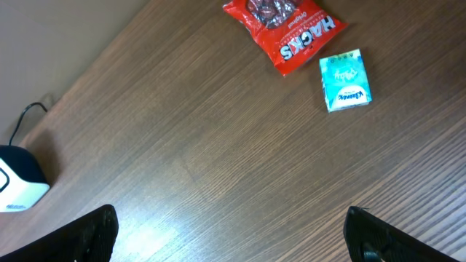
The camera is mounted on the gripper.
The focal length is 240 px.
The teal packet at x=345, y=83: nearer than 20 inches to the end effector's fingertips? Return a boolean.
true
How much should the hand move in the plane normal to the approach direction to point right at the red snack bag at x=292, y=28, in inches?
It's 3.5 inches to the right and 2.5 inches up.
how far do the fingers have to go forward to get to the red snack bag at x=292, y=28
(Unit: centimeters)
30.5 centimeters in the pointing direction.
